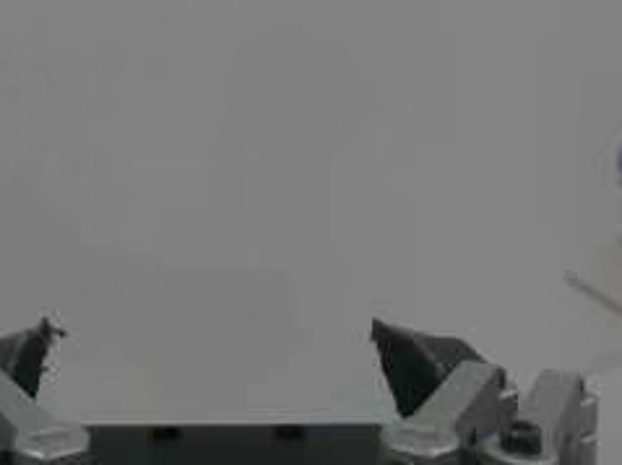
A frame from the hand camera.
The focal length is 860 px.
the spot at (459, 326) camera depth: 67cm
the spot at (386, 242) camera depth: 64cm
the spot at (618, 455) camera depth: 61cm
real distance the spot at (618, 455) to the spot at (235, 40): 37cm
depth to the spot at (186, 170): 60cm
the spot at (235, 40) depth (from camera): 58cm
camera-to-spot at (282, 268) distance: 63cm
